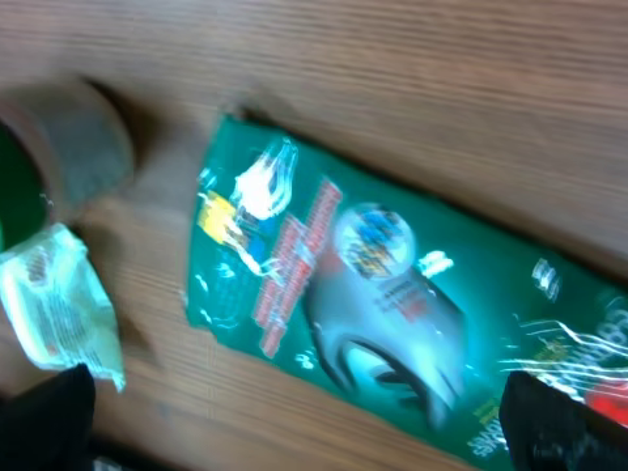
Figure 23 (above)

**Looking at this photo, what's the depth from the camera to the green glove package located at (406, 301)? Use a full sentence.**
The green glove package located at (406, 301) sits about 18.9 cm away.

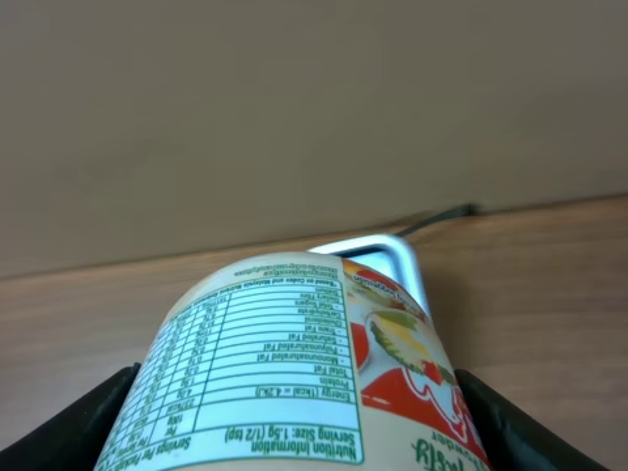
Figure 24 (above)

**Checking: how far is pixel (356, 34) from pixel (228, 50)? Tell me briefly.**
I'd say 7.3 cm.

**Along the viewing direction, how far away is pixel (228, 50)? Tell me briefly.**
Depth: 23.8 cm.

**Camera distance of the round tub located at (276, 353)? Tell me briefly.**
Around 6.4 cm.

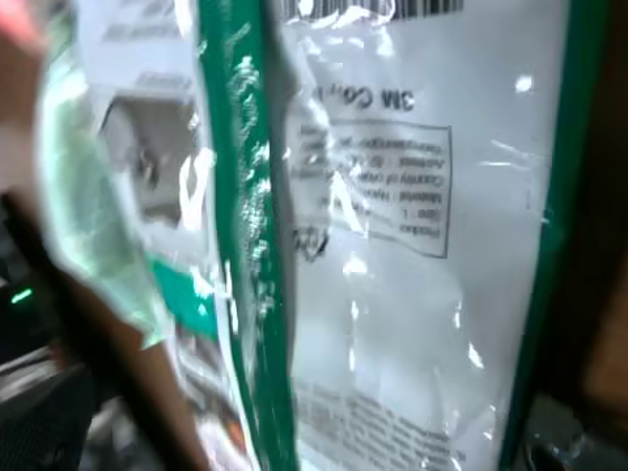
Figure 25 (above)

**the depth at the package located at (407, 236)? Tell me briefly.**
Its depth is about 7.7 cm.

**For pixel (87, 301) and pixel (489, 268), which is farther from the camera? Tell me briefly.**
That's pixel (87, 301).

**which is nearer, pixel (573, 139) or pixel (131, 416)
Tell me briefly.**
Should be pixel (573, 139).

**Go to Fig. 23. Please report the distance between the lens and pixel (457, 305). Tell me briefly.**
I'd estimate 18.4 cm.

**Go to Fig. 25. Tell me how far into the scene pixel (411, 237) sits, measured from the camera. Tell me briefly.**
Roughly 7.7 cm from the viewpoint.

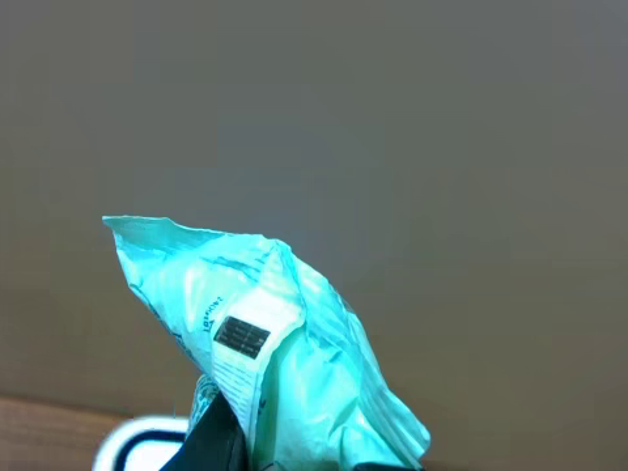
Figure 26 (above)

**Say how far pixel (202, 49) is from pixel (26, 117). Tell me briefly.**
Best guess: 9.4 cm.

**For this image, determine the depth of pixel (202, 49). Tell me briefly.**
Roughly 19.3 cm from the viewpoint.

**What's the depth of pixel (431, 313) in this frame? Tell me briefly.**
It's 27.2 cm away.

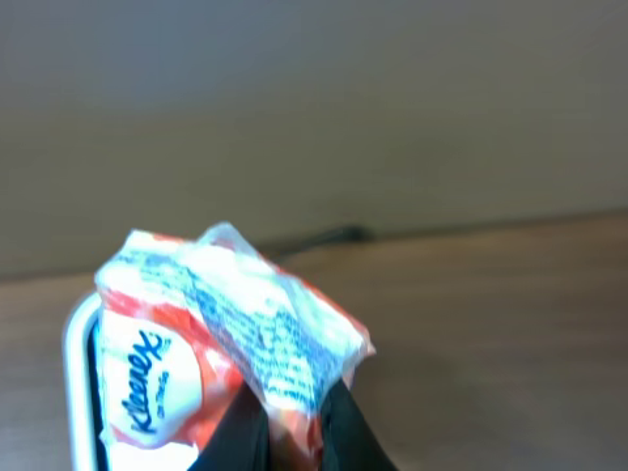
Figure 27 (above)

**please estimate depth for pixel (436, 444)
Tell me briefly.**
23.3 cm.

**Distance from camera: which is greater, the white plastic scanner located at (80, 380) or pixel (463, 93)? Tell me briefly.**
I'd go with pixel (463, 93).

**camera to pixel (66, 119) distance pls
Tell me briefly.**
Around 17.7 cm.

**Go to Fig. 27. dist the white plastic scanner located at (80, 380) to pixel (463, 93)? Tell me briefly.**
The distance is about 21.2 cm.

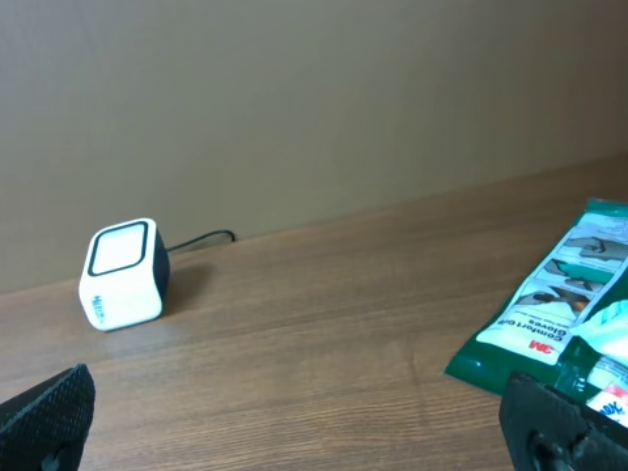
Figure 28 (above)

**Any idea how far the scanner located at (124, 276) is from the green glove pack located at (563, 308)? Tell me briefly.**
Just about 42.8 cm.

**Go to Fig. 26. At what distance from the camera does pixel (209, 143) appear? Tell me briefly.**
Estimated at 21.3 cm.

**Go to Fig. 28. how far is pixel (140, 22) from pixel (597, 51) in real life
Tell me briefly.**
It comes to 57.6 cm.

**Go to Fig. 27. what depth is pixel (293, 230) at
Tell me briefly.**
The camera is 27.4 cm from pixel (293, 230).

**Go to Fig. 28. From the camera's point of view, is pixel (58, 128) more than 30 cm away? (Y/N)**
Y

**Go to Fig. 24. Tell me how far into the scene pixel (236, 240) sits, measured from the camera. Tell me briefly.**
Approximately 40.7 cm.

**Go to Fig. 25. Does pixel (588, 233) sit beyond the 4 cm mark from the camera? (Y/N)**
Y

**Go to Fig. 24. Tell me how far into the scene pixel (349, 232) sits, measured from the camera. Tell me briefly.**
About 40.3 cm.

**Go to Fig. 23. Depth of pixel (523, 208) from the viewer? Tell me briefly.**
17.8 cm from the camera.

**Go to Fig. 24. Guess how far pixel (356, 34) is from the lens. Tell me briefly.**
I'd say 23.5 cm.

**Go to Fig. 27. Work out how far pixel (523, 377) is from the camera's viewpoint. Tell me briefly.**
25.9 cm from the camera.

